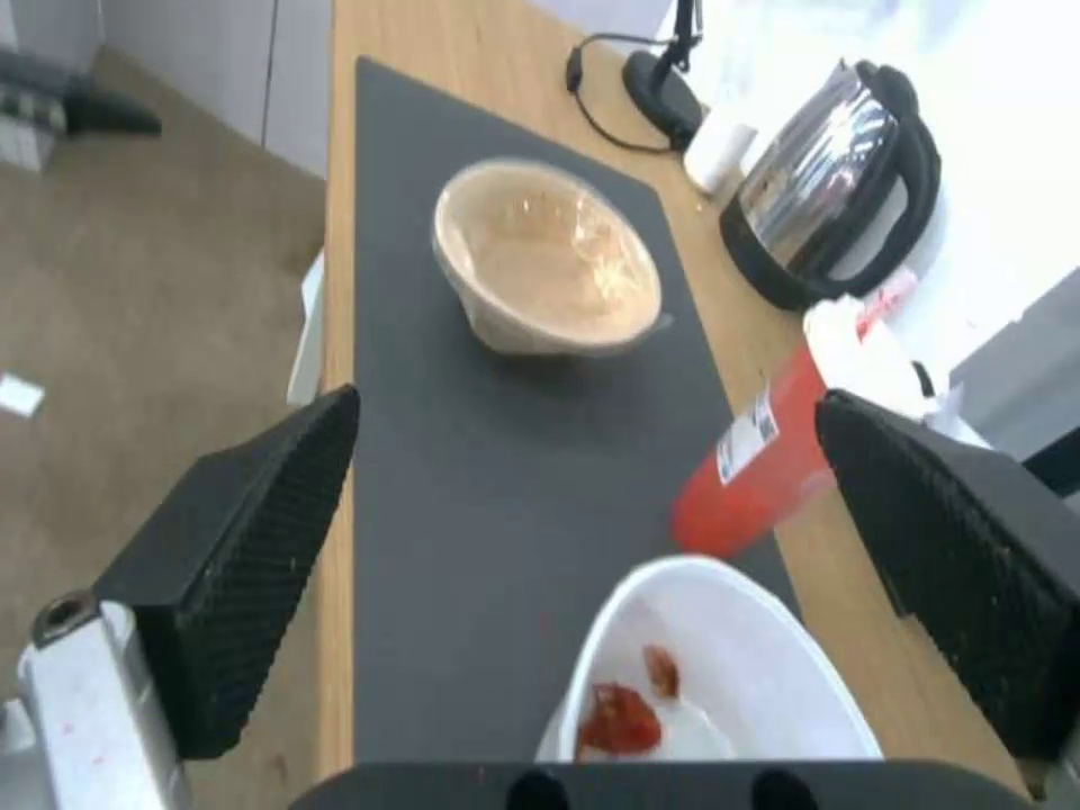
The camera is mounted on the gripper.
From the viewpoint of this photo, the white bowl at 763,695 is thirty-six centimetres away.
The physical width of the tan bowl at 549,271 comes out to fifteen centimetres.
